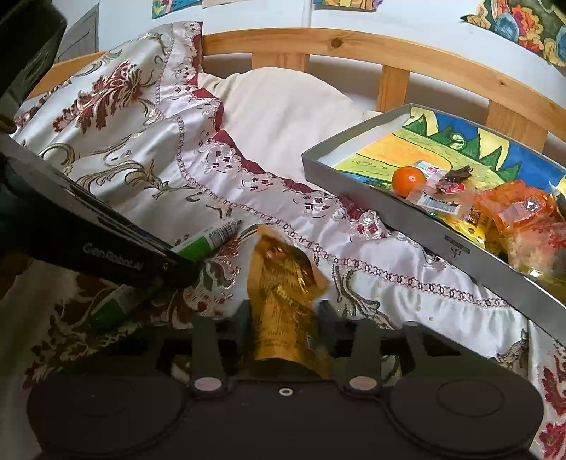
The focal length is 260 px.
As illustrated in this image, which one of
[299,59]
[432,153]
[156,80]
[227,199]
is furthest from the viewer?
[299,59]

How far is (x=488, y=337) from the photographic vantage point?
134 millimetres

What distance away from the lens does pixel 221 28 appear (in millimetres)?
478

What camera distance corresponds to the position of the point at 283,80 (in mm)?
388

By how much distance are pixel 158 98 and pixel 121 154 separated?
0.629ft

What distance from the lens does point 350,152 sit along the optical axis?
317mm

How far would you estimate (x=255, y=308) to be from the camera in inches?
4.76

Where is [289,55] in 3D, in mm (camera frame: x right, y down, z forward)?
(7, -351, 403)

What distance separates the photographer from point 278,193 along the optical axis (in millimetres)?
260

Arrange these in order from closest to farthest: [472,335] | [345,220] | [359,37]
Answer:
[472,335], [345,220], [359,37]

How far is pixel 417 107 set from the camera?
13.68 inches

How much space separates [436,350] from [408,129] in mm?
381

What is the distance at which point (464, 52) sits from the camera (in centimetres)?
29.1

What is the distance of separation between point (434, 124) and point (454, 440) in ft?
1.40

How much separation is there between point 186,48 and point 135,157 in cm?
32.5

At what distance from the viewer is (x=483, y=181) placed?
0.25 meters

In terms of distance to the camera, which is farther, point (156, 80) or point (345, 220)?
point (156, 80)

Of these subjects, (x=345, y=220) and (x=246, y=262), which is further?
(x=345, y=220)

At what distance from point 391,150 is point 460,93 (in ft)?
0.62

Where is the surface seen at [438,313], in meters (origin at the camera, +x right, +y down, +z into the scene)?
(0.104, 0.048, 0.155)

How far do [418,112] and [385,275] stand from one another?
0.32 meters

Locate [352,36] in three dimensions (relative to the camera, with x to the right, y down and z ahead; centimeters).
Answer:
(11.2, -34.6, 33.0)
